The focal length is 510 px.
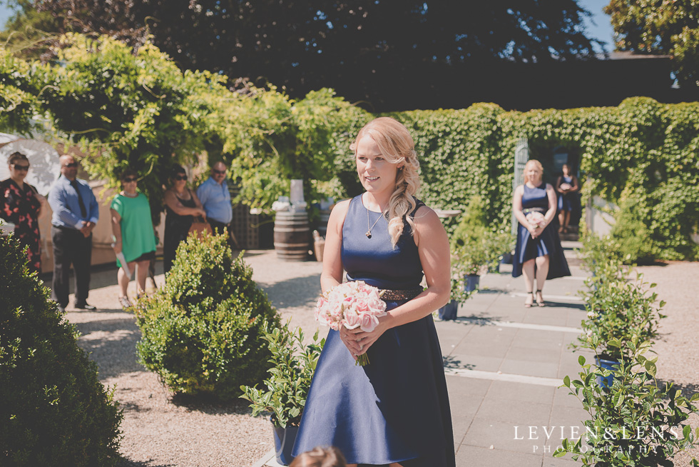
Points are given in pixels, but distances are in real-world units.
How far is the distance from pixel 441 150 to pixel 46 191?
9480 millimetres

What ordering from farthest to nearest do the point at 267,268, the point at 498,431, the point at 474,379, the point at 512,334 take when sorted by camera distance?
the point at 267,268 > the point at 512,334 > the point at 474,379 > the point at 498,431

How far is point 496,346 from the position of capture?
18.3ft

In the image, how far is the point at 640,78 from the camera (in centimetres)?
1938

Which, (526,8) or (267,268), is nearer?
(267,268)

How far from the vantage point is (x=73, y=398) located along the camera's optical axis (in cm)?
249

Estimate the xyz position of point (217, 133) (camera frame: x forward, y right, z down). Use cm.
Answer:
(879, -227, -172)

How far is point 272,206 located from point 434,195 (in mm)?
4510

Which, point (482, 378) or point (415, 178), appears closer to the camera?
point (415, 178)

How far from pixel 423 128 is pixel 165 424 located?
37.9ft

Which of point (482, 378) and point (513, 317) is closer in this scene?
point (482, 378)

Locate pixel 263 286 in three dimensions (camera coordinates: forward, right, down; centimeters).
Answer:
(941, -157, 97)

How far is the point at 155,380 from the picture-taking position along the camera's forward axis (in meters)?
4.82

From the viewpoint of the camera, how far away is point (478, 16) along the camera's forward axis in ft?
53.9

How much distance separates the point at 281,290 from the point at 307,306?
1304 millimetres

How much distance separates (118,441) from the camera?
282 cm

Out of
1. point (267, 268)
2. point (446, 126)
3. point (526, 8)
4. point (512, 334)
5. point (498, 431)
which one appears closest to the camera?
point (498, 431)

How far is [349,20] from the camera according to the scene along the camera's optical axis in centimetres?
1512

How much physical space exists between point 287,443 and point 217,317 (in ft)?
4.48

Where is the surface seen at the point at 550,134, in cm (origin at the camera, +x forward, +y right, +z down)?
(1298, 509, -250)

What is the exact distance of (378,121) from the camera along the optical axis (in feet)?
7.67

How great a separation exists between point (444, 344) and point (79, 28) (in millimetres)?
15302

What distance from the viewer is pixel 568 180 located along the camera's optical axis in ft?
49.3
